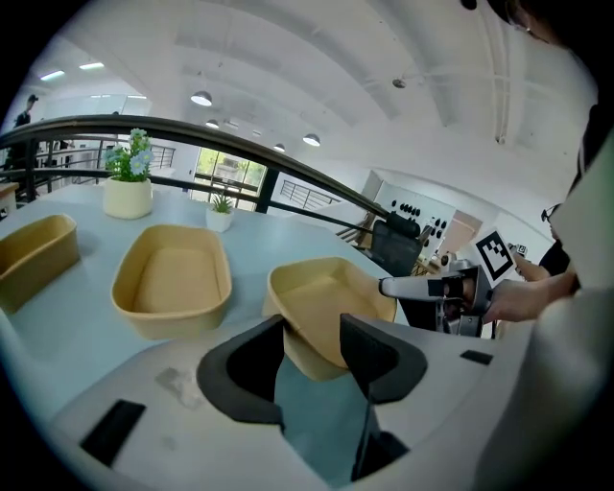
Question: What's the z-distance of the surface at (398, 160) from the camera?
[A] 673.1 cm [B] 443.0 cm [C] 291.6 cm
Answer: C

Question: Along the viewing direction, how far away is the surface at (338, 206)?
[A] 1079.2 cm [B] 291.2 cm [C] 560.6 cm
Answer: B

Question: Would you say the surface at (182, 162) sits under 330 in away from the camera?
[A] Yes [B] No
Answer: A

